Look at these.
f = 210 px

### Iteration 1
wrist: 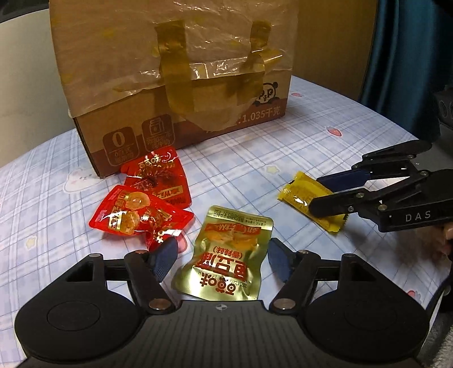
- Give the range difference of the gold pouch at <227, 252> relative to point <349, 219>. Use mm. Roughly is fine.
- About -26 mm.
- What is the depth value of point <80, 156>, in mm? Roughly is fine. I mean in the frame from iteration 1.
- About 257 mm.
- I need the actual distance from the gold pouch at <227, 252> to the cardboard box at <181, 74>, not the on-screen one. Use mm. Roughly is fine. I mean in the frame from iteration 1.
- About 176 mm.

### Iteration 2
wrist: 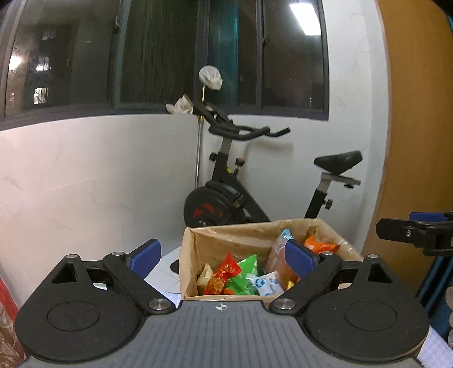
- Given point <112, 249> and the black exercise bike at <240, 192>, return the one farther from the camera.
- The black exercise bike at <240, 192>.

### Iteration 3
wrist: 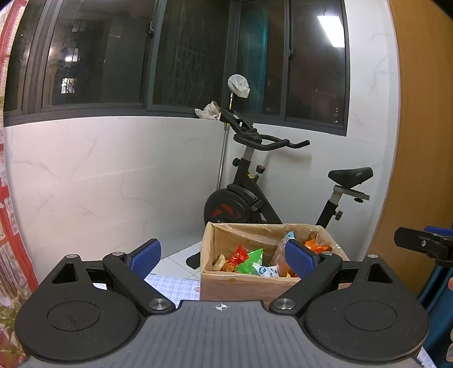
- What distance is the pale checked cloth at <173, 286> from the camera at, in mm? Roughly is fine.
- About 567 mm.
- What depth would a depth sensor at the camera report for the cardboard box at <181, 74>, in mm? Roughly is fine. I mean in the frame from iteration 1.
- About 187 mm.
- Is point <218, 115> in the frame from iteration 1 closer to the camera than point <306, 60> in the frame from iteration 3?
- Yep.
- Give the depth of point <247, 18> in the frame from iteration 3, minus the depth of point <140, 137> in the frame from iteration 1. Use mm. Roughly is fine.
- 1387 mm.
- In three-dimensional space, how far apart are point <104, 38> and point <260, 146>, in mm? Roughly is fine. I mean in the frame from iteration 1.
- About 223 mm.
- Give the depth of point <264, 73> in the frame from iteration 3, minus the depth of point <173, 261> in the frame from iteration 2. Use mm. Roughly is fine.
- 272 mm.
